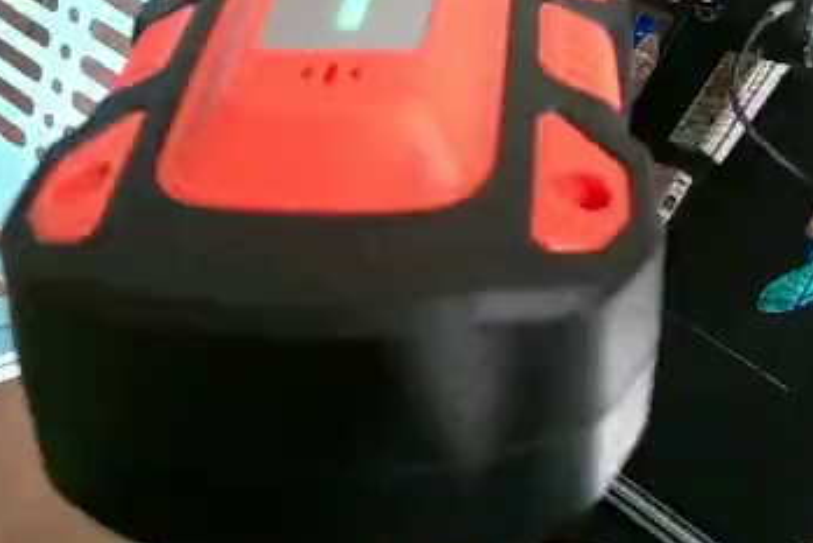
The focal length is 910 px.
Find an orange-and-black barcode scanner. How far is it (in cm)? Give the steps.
Position in the image: (334, 266)
Opposite edges: (8, 274), (649, 185)
Size in the image = √((649 - 8)² + (274 - 185)²) = 647 px
True size ≈ 5.6 cm
Depth = focal length · true size / size in the image = 910 · 5.6 / 647 = 7.9 cm
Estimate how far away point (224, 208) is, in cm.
7.7
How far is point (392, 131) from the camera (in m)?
0.081
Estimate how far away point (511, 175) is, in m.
0.080
